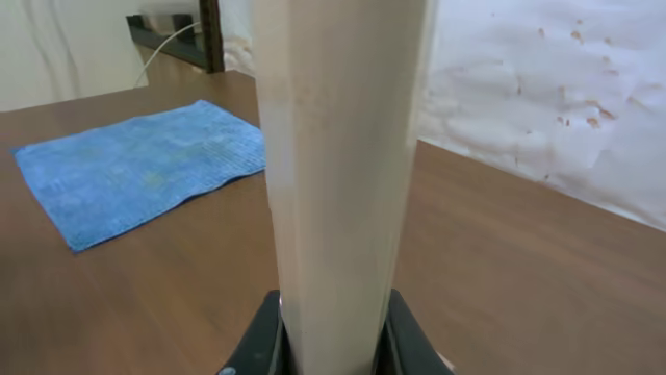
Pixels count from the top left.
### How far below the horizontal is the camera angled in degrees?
Around 34 deg

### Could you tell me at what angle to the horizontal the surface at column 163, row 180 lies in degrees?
Around 1 deg

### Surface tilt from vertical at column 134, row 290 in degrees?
Around 90 deg

